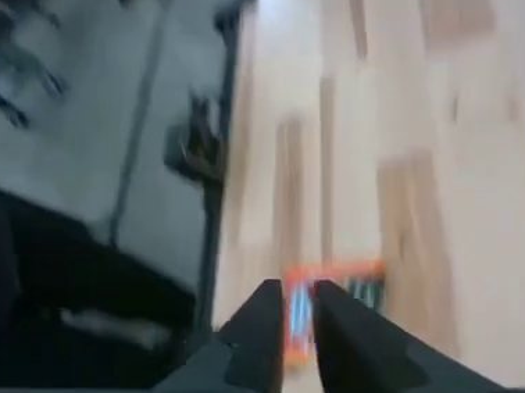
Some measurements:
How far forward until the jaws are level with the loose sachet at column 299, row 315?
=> 16.2 cm
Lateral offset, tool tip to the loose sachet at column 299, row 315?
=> right 1.9 cm
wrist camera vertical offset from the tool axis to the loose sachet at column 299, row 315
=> down 11.0 cm
